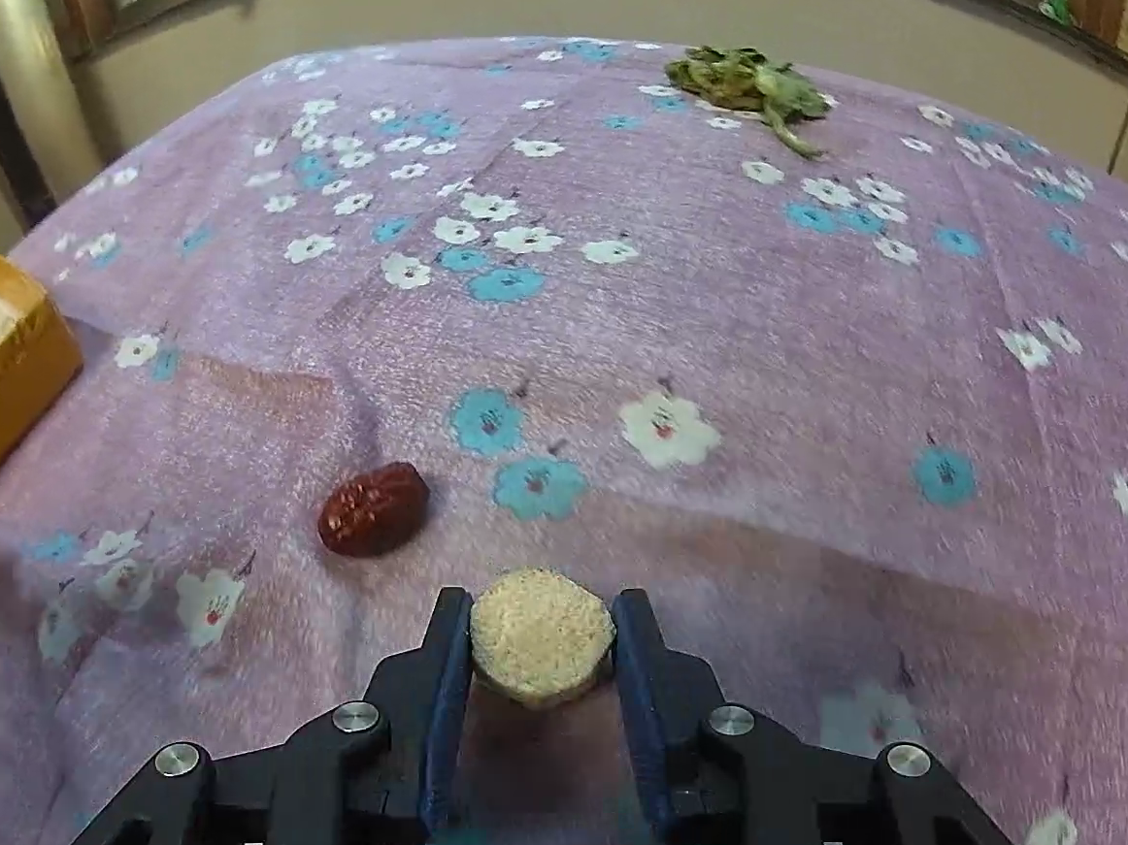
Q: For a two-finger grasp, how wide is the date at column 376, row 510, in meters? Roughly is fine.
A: Looks like 0.02 m.
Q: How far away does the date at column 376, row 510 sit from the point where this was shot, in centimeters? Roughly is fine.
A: 14 cm.
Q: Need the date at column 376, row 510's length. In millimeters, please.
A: About 29 mm.
